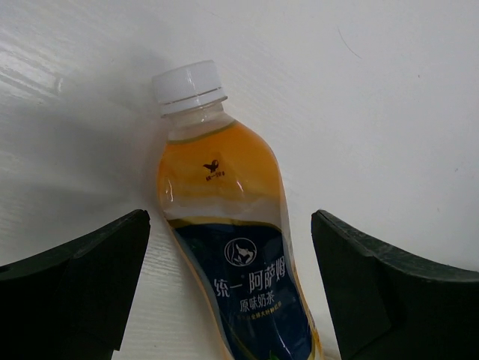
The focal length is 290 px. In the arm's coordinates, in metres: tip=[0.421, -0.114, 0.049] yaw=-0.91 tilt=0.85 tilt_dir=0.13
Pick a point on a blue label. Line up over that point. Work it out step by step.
Blue label: pixel (240, 262)
Spot straight below the gripper: (230, 216)
Gap right in the image ≈ -0.005 m (as if seen from straight overhead; perspective puts the point's pixel right of the landing spot)
Gap up in the image ≈ -0.015 m
Image right, in the arm's axes = (cos(yaw), sin(yaw)) = (cos(-0.91), sin(-0.91)) = (0.614, -0.790)
Image up, in the arm's axes = (-sin(yaw), cos(yaw)) = (0.790, 0.614)
Move = gap right × image right + gap up × image up = -0.005 × (0.614, -0.790) + (-0.015) × (0.790, 0.614) = (-0.015, -0.005) m
New position = tip + move = (0.421, -0.114) + (-0.015, -0.005) = (0.406, -0.119) m
Length of the move = √((-0.015)² + (-0.005)²) = 0.016 m
Already lined up (within 0.02 m)? 0.016 < 0.02, so yes
